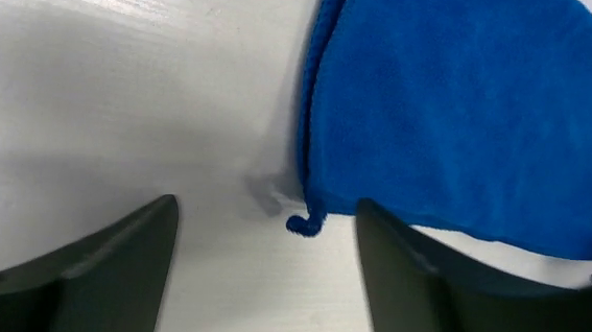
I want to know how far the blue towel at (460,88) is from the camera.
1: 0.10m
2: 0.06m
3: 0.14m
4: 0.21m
4
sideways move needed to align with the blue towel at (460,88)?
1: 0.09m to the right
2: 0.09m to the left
1
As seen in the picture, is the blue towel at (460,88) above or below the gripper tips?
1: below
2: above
2
